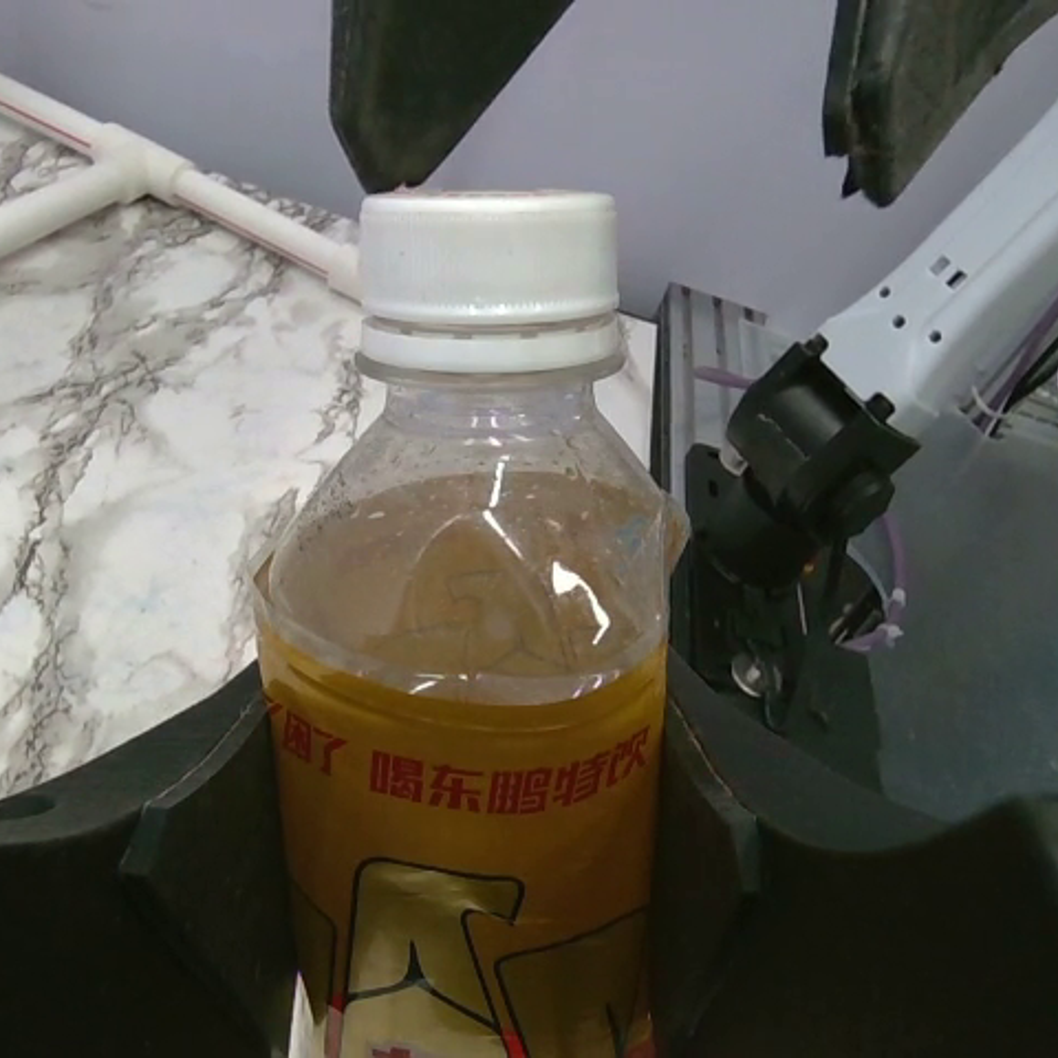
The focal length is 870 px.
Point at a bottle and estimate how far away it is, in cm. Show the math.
Position in the image: (461, 594)
Edges: (258, 624), (664, 624)
Size in the image = 664 - 258 = 406 px
Actual size ~ 4.7 cm
Depth = focal length * actual size / size in the image = 870 * 4.7 / 406 = 10.1 cm
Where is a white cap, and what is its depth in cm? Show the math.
Position in the image: (481, 281)
Edges: (362, 282), (616, 282)
Size in the image = 616 - 362 = 254 px
Actual size ~ 2.8 cm
Depth = focal length * actual size / size in the image = 870 * 2.8 / 254 = 9.6 cm
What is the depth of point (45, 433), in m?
0.458
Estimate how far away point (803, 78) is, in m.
0.614
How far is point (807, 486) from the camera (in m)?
0.432
